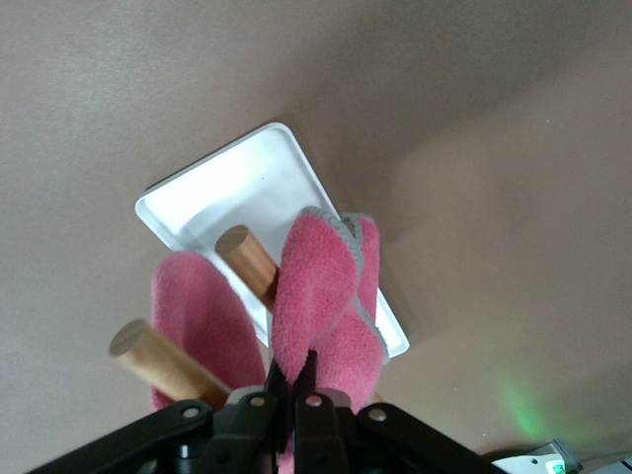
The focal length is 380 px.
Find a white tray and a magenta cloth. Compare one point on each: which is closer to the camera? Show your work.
White tray: at (255, 183), depth ≈ 23.7 cm
Magenta cloth: at (198, 311), depth ≈ 17.0 cm
Depths: 17.0 < 23.7
Closer: magenta cloth
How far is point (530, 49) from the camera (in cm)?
21.4
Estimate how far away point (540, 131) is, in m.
0.245
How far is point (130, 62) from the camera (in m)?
0.191
